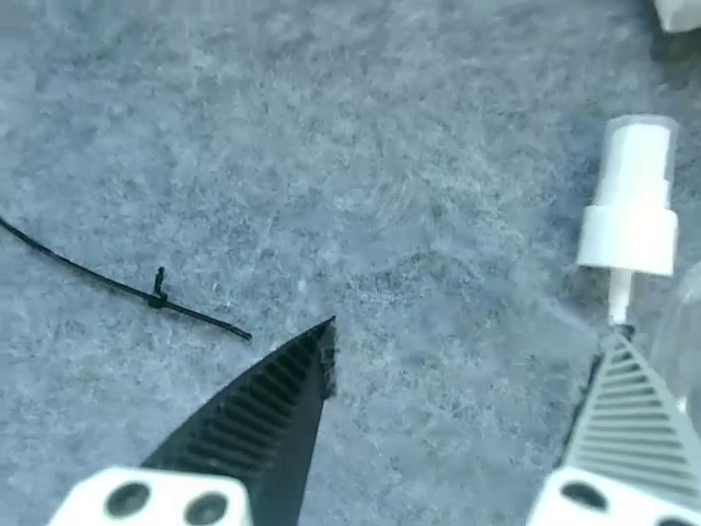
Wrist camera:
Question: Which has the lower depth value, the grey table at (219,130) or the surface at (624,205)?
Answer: The closer one is the surface at (624,205).

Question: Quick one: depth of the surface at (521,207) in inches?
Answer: I'd say 5.9 inches.

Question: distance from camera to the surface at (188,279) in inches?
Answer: It's roughly 6.6 inches from the lens.

